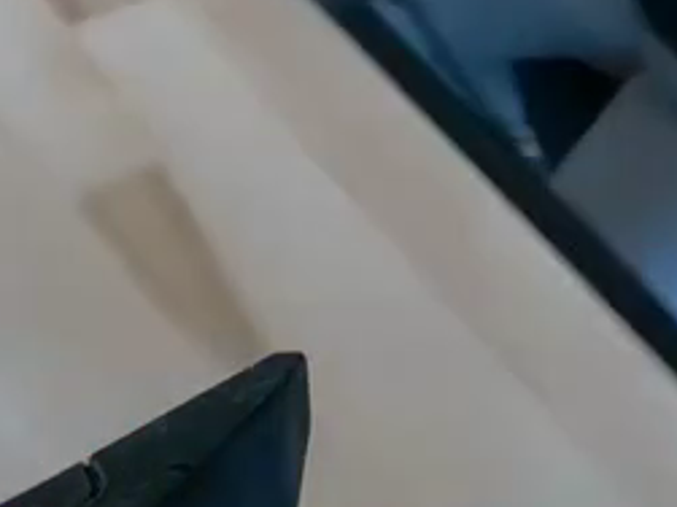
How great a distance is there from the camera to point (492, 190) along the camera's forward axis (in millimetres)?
344

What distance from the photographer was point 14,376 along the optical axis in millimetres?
273

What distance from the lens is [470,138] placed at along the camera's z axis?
1.168 ft

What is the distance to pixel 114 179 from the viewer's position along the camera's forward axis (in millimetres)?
317

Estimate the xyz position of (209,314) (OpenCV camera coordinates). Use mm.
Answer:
(-41, 20, 294)

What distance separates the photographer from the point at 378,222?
0.326 metres

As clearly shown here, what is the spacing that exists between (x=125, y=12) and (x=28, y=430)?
0.175 meters

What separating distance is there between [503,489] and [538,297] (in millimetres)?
77

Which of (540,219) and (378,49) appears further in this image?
(378,49)

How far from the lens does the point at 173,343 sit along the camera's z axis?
28.6 cm

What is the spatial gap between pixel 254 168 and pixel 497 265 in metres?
0.096

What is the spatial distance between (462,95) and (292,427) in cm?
28.8

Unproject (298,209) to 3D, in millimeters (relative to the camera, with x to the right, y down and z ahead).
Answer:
(-13, -16, 323)

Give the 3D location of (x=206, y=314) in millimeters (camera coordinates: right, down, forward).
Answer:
(-41, 20, 293)

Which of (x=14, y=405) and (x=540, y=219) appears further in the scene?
(x=540, y=219)

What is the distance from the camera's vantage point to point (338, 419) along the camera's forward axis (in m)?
0.280

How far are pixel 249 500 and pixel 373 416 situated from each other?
0.199 meters

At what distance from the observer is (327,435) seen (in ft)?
0.908

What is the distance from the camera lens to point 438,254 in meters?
0.322

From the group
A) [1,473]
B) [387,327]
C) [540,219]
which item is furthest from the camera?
[540,219]

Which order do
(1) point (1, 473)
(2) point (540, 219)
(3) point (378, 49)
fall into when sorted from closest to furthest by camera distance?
(1) point (1, 473)
(2) point (540, 219)
(3) point (378, 49)

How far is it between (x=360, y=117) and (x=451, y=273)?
0.078 m
